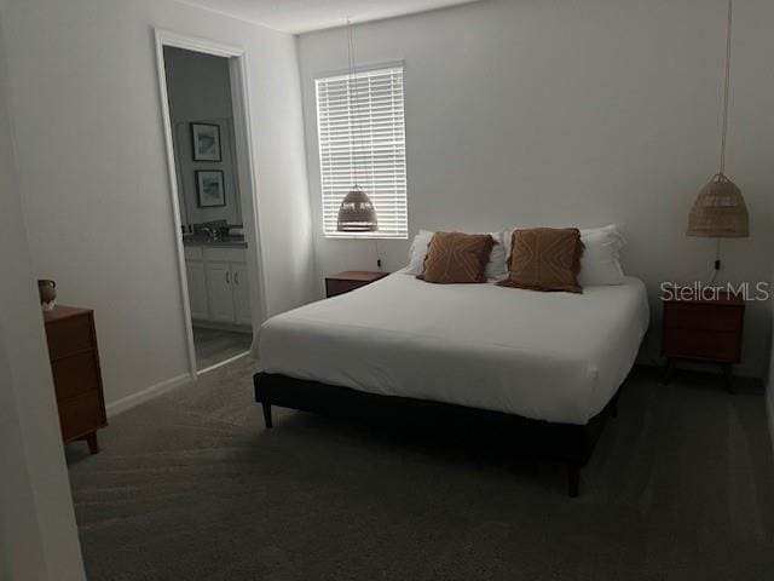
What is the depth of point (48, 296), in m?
2.980
